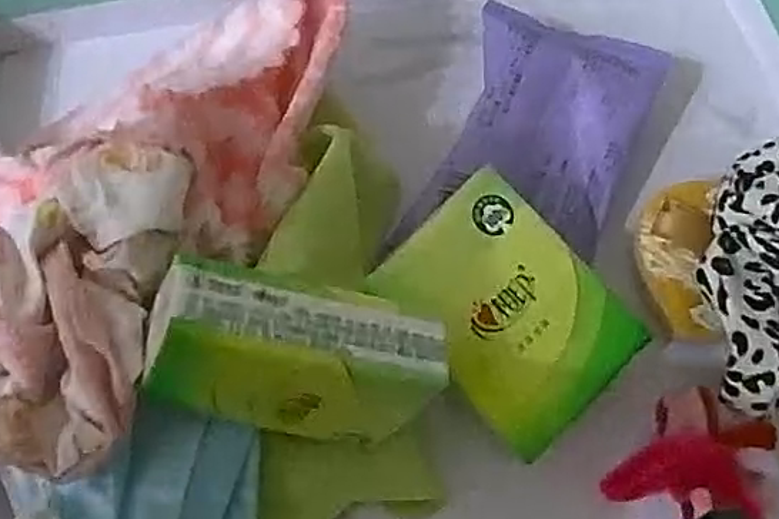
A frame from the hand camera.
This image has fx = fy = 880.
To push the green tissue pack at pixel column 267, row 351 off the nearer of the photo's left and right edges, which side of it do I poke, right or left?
right

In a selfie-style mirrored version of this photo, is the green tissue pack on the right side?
yes

